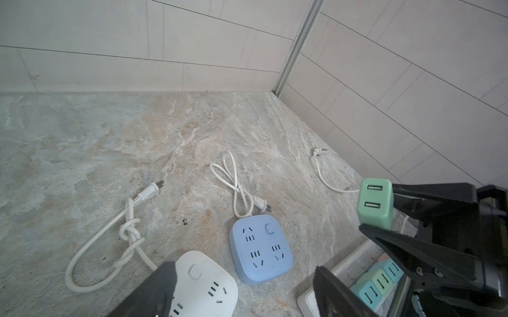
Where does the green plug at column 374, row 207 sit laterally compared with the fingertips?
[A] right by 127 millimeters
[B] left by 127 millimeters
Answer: A
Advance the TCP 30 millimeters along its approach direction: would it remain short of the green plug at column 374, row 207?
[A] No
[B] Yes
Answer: B
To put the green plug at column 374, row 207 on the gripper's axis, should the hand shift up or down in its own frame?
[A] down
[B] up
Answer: A
